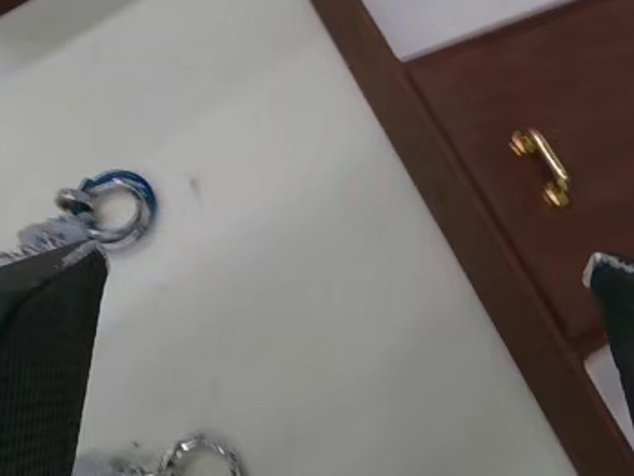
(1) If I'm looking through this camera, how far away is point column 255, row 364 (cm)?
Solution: 18.4
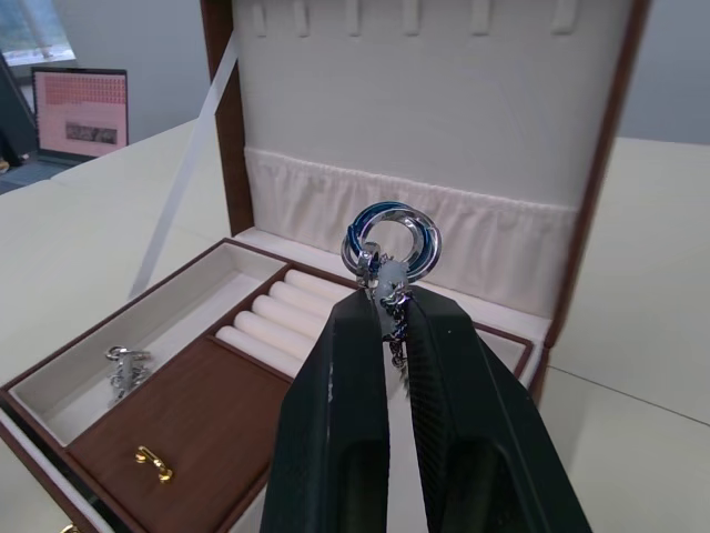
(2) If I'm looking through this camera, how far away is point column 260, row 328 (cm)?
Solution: 23.2
